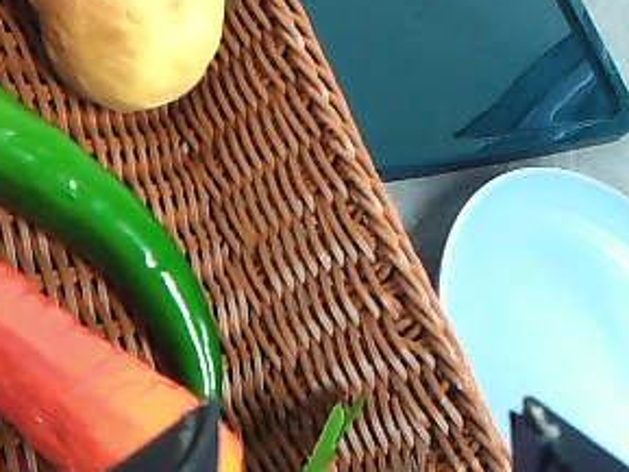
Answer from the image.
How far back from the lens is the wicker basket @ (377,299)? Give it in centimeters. It's about 32.5 centimeters away.
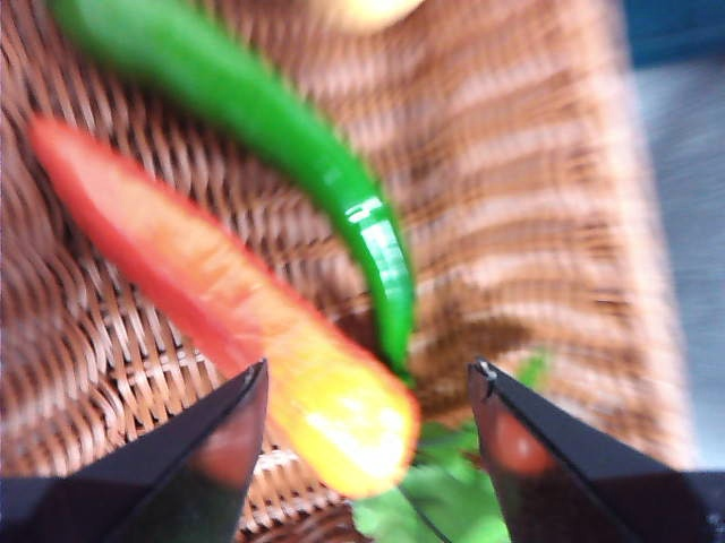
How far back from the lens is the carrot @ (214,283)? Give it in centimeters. It's about 14.5 centimeters away.
